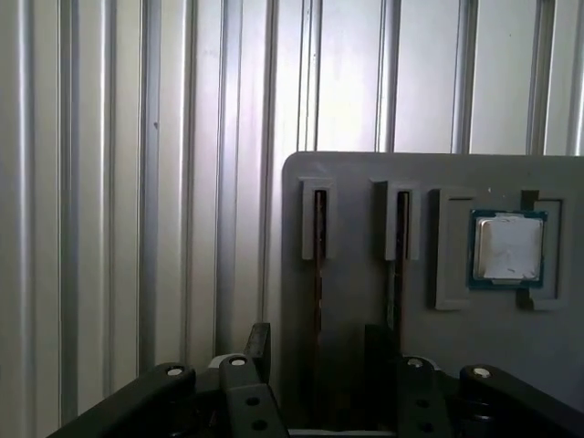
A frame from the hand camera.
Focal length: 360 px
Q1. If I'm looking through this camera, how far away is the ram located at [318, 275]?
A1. 16.5 cm

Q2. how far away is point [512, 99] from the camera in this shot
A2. 18.0 cm

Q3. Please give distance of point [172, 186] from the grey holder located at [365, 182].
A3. 9.4 cm

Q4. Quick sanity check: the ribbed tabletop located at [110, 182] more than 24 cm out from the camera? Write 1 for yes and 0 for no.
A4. 0

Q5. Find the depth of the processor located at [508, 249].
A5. 16.6 cm

